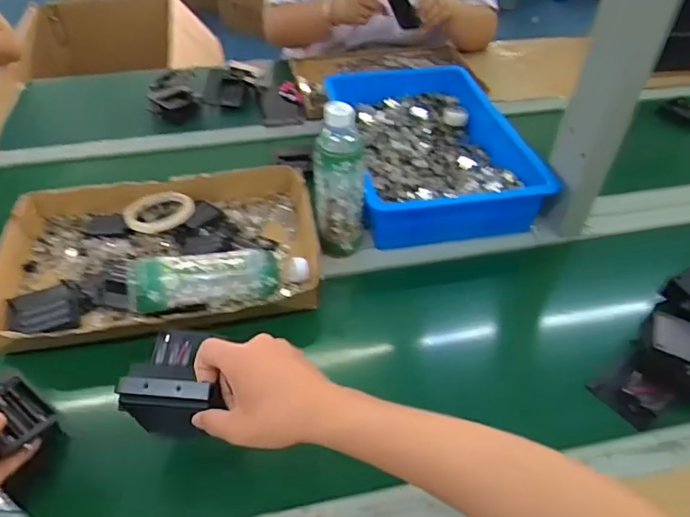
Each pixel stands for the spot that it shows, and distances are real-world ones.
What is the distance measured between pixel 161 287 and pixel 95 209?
0.307m

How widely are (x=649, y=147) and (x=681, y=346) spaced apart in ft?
2.579

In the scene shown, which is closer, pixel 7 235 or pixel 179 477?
pixel 179 477

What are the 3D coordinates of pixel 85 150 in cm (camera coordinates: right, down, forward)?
(-50.3, -21.0, 101.7)

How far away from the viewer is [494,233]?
2.702ft

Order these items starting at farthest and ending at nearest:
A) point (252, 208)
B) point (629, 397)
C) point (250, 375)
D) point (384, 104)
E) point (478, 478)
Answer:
point (384, 104), point (252, 208), point (629, 397), point (250, 375), point (478, 478)

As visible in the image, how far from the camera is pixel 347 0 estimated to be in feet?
3.595

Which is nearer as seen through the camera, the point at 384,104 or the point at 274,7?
the point at 384,104

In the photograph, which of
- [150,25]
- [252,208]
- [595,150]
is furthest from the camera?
[150,25]

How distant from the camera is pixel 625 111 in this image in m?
0.654

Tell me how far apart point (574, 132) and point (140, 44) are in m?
1.591

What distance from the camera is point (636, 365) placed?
0.644 meters

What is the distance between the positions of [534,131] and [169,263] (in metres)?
0.800

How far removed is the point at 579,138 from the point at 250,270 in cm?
47.0

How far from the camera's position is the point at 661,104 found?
116.4 centimetres

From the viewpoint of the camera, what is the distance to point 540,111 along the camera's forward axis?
105.7 centimetres

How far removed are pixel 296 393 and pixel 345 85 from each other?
2.503ft

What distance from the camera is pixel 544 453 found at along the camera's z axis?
0.358 meters

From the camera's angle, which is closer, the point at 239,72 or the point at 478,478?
the point at 478,478

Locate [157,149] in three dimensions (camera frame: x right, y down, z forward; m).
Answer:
(-0.371, -0.215, 1.040)

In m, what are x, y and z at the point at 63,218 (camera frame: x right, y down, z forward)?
(-0.439, -0.063, 0.818)

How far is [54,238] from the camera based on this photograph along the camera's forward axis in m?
0.776

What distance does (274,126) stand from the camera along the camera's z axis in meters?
1.040
